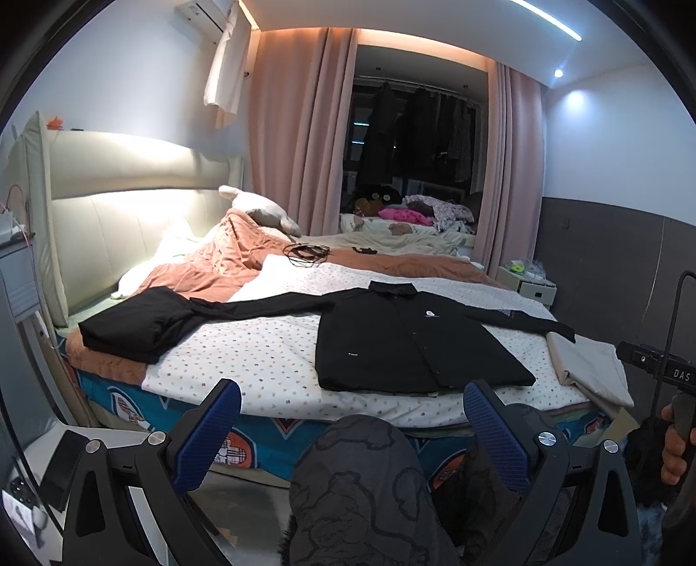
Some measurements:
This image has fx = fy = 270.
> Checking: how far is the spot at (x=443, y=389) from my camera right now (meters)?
0.47m
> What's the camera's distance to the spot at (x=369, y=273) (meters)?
1.27m
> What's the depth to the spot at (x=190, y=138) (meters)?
1.34m
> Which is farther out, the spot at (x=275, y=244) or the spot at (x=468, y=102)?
the spot at (x=468, y=102)
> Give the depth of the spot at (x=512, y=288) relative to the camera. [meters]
1.85m
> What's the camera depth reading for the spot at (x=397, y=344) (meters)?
0.65m
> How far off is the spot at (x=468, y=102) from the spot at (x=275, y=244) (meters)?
2.75m
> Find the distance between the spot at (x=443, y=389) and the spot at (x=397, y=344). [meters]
0.20m
